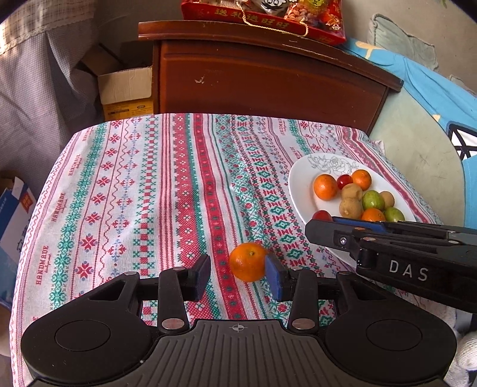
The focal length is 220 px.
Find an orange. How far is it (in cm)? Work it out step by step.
Position in the image: (247, 257)
Edges: (248, 242), (248, 281)
Size in the image = 281 - 242 = 39 px
True size ≈ 3.1 cm
Distance from the camera = focal length × true size / size in the image = 220 × 3.1 / 39 = 17.5 cm
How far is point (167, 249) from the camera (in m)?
0.186
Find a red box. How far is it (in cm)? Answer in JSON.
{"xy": [257, 18], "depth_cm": 37.4}
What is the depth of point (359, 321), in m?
0.055
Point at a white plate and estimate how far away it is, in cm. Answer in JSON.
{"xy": [303, 172], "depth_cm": 27.2}
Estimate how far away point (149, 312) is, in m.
0.145
